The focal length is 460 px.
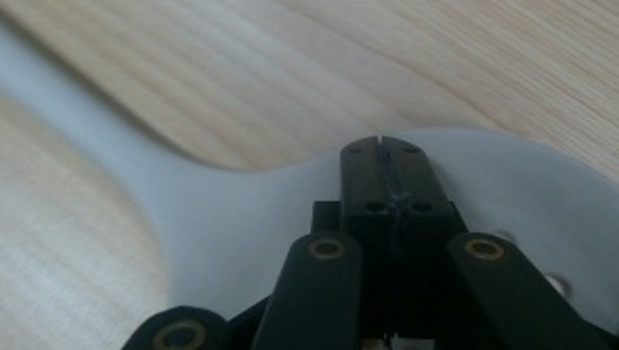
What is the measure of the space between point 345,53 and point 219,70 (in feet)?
0.12

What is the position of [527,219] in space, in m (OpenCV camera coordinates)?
(0.050, 0.010, 0.102)

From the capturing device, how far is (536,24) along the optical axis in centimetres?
13.7

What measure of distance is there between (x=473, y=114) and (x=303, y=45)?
0.177 feet

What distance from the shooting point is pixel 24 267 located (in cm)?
11.9

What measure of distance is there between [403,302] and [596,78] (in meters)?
0.10

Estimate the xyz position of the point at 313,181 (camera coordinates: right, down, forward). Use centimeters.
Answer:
(0.1, 0.1, 10.5)

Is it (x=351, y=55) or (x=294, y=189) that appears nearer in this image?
(x=294, y=189)

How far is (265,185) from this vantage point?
10.5 centimetres

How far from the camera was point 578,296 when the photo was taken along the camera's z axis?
0.316ft

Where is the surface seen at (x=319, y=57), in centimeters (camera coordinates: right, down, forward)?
(0.3, -3.5, 13.4)

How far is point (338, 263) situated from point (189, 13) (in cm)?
10.0

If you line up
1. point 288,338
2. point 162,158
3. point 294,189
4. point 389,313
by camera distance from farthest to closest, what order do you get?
point 162,158 > point 294,189 > point 389,313 > point 288,338

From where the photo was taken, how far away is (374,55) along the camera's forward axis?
0.13m

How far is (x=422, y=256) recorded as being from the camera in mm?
79

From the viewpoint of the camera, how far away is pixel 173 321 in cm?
6.3

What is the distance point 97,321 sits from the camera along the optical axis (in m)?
0.12

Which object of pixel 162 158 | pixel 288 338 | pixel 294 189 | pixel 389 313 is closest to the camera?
pixel 288 338

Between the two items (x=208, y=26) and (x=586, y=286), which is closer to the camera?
(x=586, y=286)

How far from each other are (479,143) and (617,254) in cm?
3.8

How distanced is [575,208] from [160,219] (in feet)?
0.32

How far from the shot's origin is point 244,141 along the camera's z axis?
0.419 ft

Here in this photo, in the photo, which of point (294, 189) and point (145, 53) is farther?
point (145, 53)
